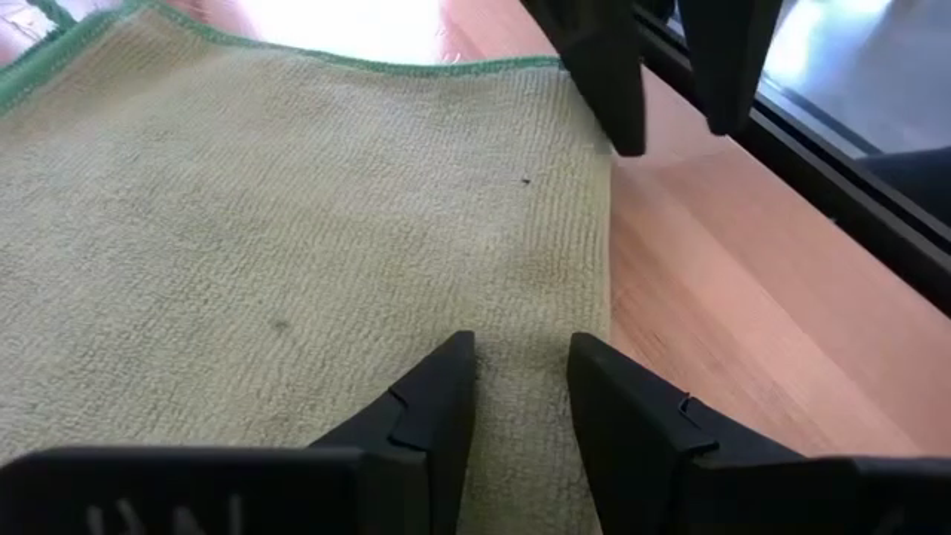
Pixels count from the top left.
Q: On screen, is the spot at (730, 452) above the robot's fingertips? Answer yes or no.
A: no
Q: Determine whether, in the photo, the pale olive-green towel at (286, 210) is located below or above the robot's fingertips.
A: above
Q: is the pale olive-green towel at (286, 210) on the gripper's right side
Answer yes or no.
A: no
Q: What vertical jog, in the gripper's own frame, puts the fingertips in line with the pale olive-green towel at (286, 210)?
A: 2.5 centimeters up
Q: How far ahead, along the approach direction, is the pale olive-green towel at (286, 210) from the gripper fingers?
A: 3.8 centimeters
